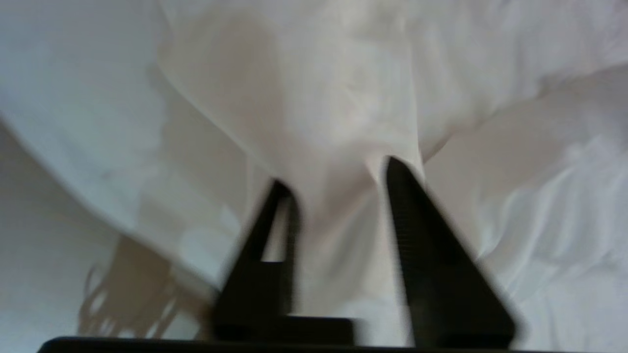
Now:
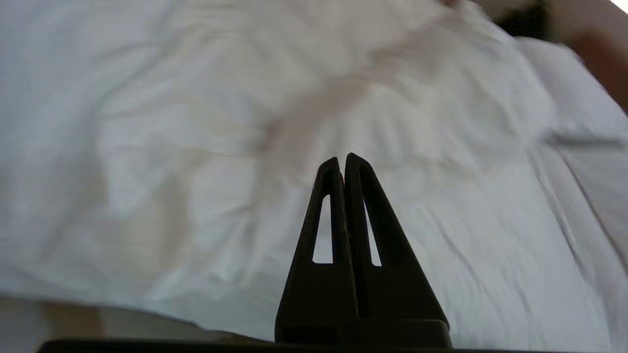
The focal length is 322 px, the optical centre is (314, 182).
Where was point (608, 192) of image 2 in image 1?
out of view
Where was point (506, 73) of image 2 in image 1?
out of view
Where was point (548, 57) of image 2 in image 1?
out of view
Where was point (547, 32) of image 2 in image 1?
out of view
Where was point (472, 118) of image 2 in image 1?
out of view
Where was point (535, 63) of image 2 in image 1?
out of view
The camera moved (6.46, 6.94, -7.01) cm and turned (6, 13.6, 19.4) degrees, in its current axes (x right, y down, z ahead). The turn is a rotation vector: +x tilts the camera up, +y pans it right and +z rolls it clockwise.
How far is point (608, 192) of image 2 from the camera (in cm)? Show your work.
Same point in image 1: out of view, so can't triangulate
Estimated depth ≈ 108.7 cm
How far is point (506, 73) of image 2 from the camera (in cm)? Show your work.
Same point in image 1: out of view, so can't triangulate
Estimated depth ≈ 74.7 cm
